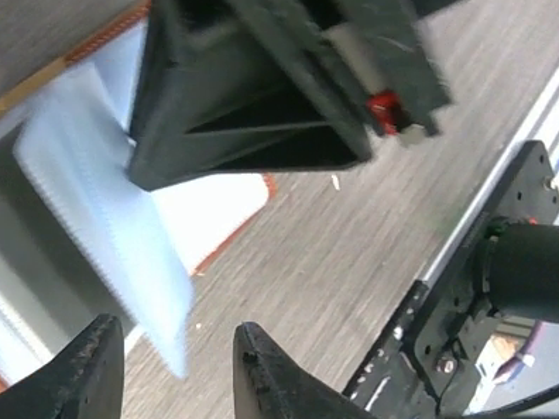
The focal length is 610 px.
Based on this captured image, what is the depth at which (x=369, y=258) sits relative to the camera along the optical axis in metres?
0.35

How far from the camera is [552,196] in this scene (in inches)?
19.37

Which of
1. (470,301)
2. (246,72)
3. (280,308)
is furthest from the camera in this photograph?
(470,301)

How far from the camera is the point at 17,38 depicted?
0.674 ft

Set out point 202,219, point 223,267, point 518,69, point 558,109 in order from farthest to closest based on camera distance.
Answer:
point 558,109
point 518,69
point 223,267
point 202,219

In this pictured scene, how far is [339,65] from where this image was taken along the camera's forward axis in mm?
138

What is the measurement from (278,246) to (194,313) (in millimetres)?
59

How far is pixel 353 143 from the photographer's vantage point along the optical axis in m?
0.16

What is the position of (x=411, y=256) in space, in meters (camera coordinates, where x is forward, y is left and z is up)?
(0.385, -0.078, -0.029)

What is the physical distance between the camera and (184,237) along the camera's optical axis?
0.24 meters

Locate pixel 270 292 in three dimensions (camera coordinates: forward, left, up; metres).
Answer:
(0.301, 0.005, -0.041)

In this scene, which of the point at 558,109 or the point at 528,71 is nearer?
the point at 528,71

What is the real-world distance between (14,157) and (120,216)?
0.130 feet

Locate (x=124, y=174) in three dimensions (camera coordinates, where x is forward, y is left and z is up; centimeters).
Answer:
(20.7, 5.4, 1.2)

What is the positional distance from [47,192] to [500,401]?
40.5 cm

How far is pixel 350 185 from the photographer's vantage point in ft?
1.11

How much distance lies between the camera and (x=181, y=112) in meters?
0.16

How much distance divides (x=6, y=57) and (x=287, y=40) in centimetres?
12.4

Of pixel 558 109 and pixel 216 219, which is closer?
pixel 216 219

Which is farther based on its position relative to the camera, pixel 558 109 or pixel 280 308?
pixel 558 109

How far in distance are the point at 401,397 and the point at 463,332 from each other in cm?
5.9

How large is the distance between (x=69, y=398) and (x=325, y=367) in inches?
10.30

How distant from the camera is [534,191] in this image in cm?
47.0
